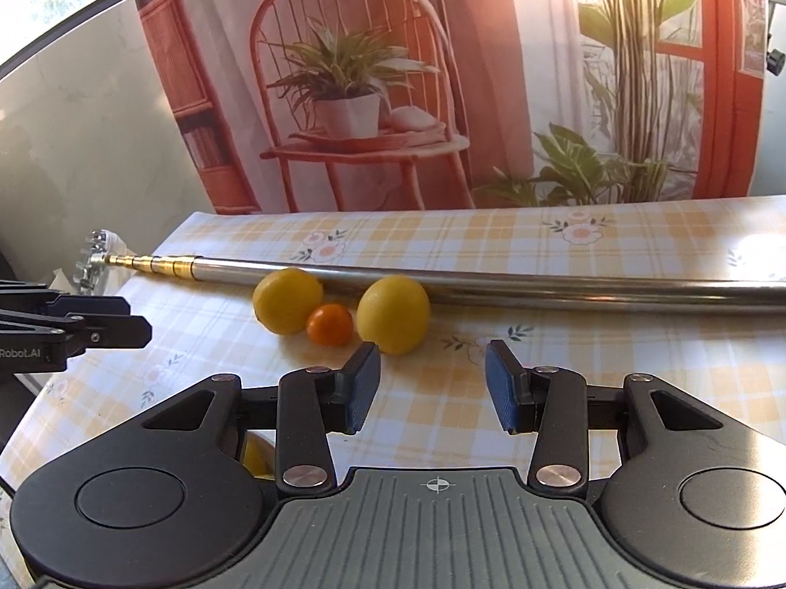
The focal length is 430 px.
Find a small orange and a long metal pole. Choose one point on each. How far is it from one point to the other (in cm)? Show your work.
Small orange: at (329, 326), depth ≈ 33.0 cm
Long metal pole: at (479, 289), depth ≈ 33.4 cm
Difference across the image ≈ 12.2 cm
Depth difference = 33.4 - 33.0 = 0.4 cm
Distance = √(difference across the image² + depth difference²) = √(12.2² + 0.4²) = 12.2 cm
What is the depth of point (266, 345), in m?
0.36
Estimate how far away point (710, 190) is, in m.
0.59
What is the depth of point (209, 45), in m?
0.74
